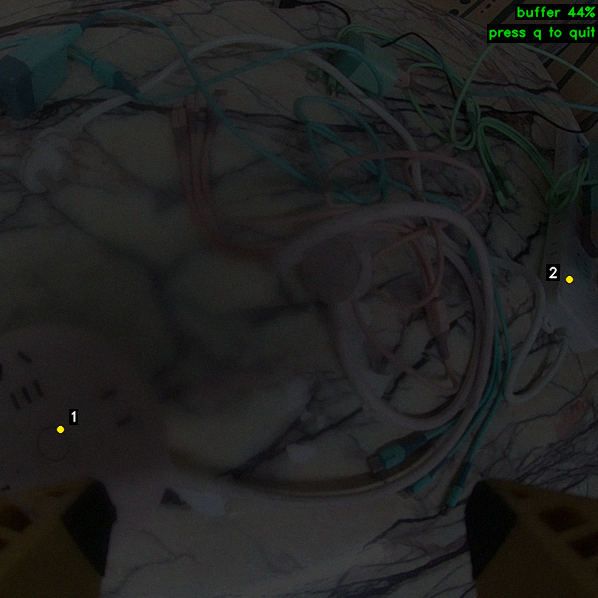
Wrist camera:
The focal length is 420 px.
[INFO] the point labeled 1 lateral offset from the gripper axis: 7.9 cm left
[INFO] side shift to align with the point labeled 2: 24.2 cm right
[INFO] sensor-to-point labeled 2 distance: 28.3 cm
